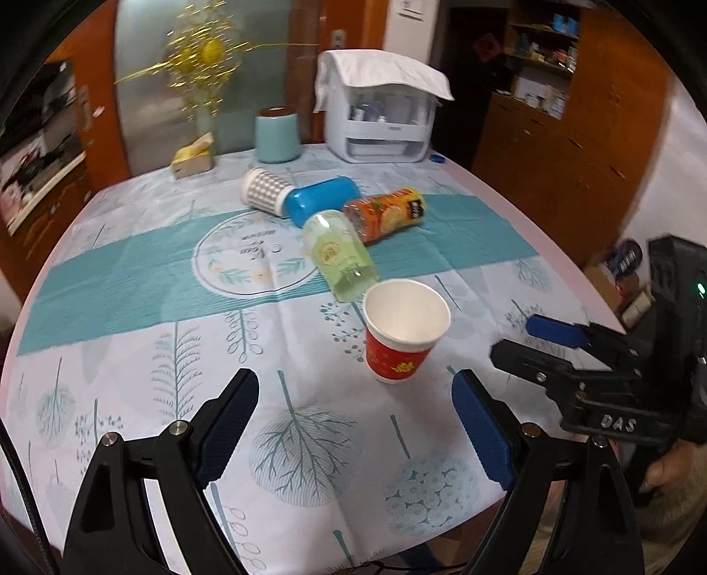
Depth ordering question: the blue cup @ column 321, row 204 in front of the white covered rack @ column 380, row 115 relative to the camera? Yep.
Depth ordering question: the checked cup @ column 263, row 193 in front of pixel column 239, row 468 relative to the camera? Nope.
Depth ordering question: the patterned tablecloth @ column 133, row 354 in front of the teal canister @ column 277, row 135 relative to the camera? Yep.
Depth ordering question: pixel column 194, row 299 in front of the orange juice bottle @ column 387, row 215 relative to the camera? Yep.
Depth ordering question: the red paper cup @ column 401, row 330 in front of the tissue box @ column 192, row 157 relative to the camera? Yep.
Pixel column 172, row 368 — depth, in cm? 22.9 centimeters from the camera.
